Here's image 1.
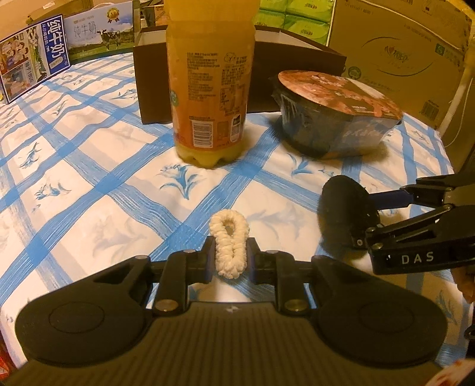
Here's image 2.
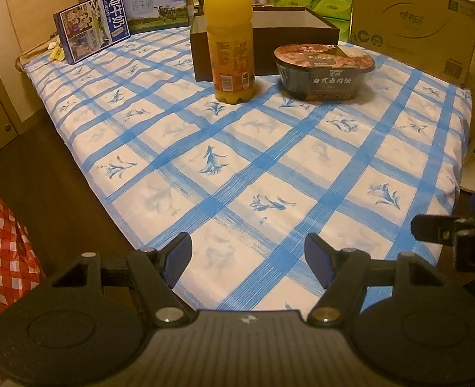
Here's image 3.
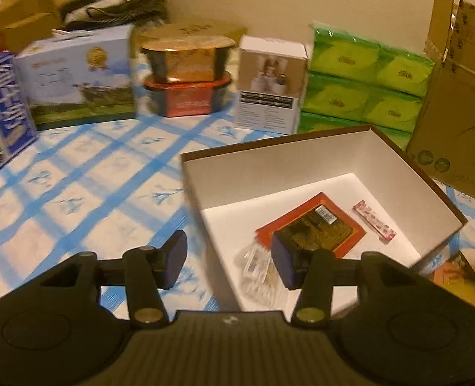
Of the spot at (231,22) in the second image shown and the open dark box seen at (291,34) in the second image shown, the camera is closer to the spot at (231,22) in the second image shown.
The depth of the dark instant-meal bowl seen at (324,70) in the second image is forty-three centimetres.
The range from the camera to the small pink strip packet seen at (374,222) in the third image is forty-four centimetres.
